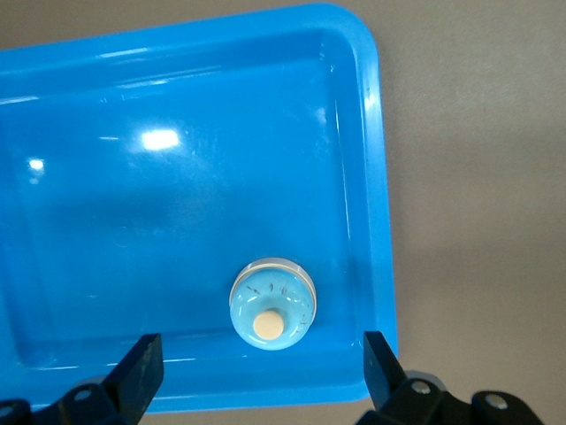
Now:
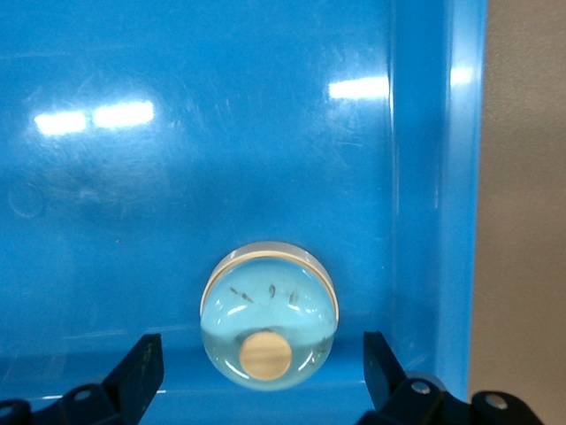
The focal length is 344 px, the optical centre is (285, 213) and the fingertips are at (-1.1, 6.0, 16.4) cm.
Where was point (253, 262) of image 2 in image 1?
[260, 270]
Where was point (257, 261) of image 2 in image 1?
[263, 270]
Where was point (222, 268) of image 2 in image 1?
[242, 275]
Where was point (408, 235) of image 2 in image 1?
[354, 233]
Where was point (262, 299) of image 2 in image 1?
[265, 292]
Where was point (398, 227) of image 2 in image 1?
[349, 228]
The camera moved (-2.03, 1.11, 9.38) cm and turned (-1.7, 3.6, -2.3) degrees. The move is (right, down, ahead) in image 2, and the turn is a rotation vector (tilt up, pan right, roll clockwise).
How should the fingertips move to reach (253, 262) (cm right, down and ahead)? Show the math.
Match in image 1: (260, 270)
Lens distortion: small
Without the rotation = (260, 270) rotated by (1.7, -3.6, 2.3) degrees = (236, 258)
Parallax in x = 236 - 253 = -17 px
Pixels from centre = 236 - 285 = -49 px
Depth = (focal length * move right - pixels from centre * move ahead) / parallax = (344 * (-2.03) - (-49) * 9.38) / (-17) = (-698.32 - (-459.62)) / (-17) = -238.7 / (-17) = 14.0 cm
Right of the camera = (x - centre x) * depth / focal length = (253 - 285) * 14.0 / 344 = -1.3 cm
Down from the camera = (y - centre y) * depth / focal length = (262 - 213) * 14.0 / 344 = 2.0 cm
Offset = (right, down, depth) - fingertips = (-1.3, 2.0, 14.0) - (-1.1, 6.0, 16.4) = (-0.2, -4.0, -2.4) cm
Between the fingers? no
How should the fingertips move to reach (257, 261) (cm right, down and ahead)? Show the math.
Match in image 1: (263, 270)
Lens distortion: small
Without the rotation = (263, 270) rotated by (1.7, -3.6, 2.3) degrees = (239, 259)
Parallax in x = 239 - 257 = -18 px
Pixels from centre = 239 - 285 = -46 px
Depth = (focal length * move right - pixels from centre * move ahead) / parallax = (344 * (-2.03) - (-46) * 9.38) / (-18) = (-698.32 - (-431.48)) / (-18) = -266.84 / (-18) = 14.8 cm
Right of the camera = (x - centre x) * depth / focal length = (257 - 285) * 14.8 / 344 = -1.2 cm
Down from the camera = (y - centre y) * depth / focal length = (261 - 213) * 14.8 / 344 = 2.1 cm
Offset = (right, down, depth) - fingertips = (-1.2, 2.1, 14.8) - (-1.1, 6.0, 16.4) = (-0.1, -3.9, -1.6) cm
Between the fingers? no
